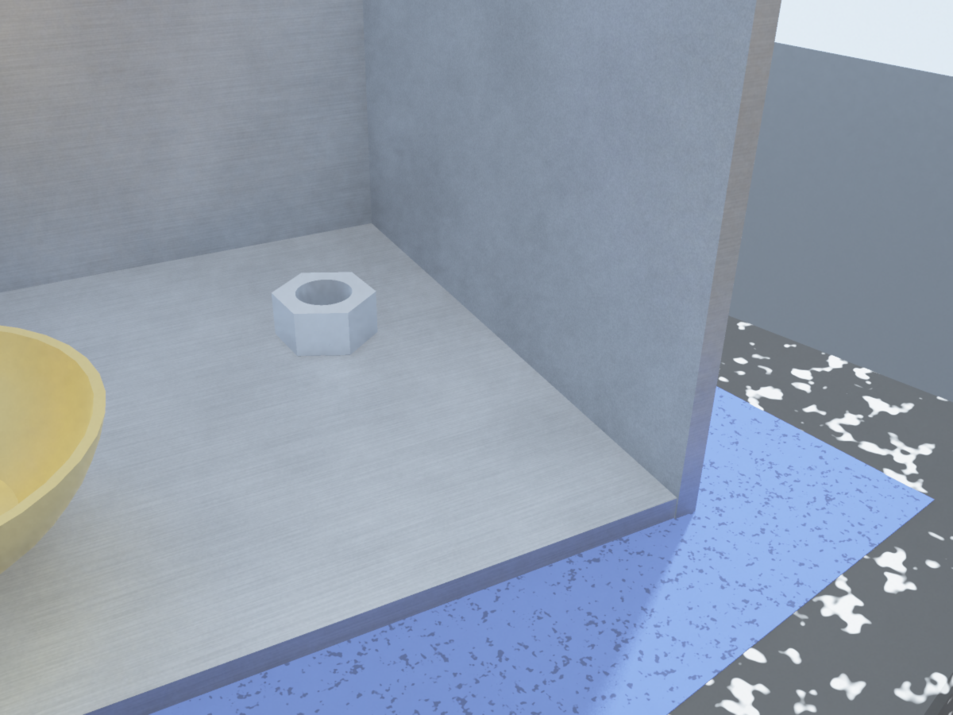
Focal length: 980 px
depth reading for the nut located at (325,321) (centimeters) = 33.7
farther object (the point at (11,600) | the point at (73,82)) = point at (73,82)
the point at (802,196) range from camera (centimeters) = 305.0
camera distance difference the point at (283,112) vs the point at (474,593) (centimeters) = 14.6
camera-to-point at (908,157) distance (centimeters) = 338.5
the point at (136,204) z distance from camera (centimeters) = 39.1
